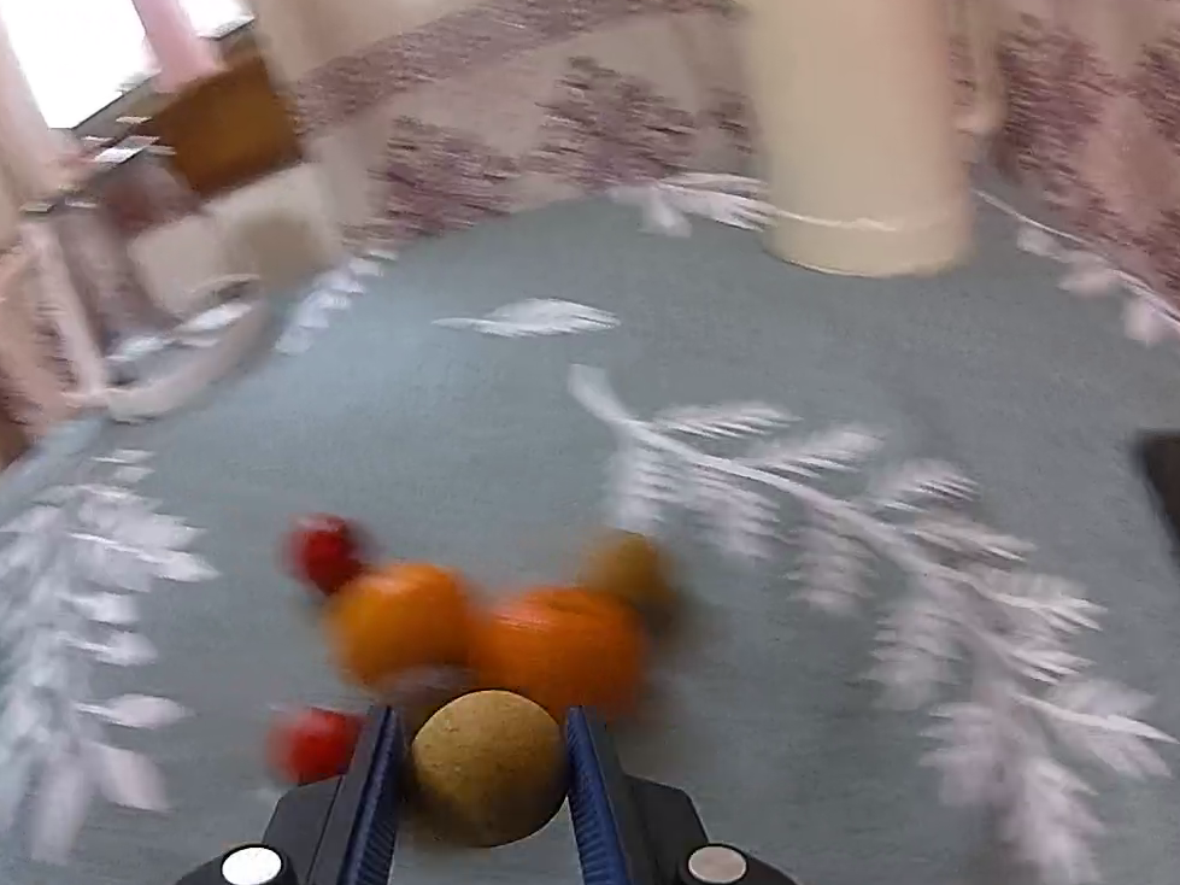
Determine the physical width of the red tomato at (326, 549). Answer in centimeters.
I'd put it at 2.8 centimeters.
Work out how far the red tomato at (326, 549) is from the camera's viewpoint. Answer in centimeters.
26.5 centimeters or so.
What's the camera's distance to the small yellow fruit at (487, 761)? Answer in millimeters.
Estimated at 109 millimeters.
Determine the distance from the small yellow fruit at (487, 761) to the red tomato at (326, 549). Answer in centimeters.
I get 16.9 centimeters.
